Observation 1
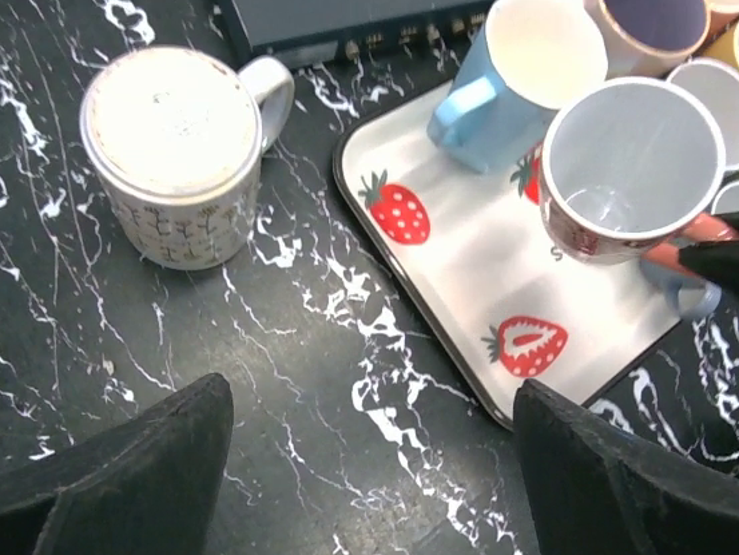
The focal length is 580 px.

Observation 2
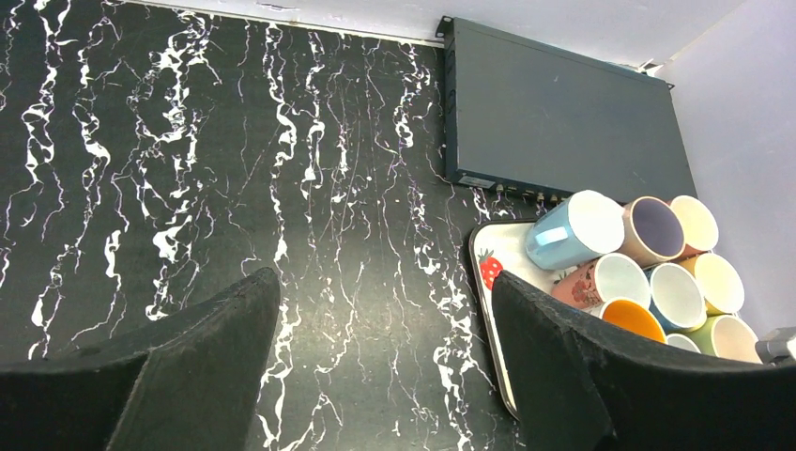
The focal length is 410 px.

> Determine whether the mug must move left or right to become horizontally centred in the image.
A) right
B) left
B
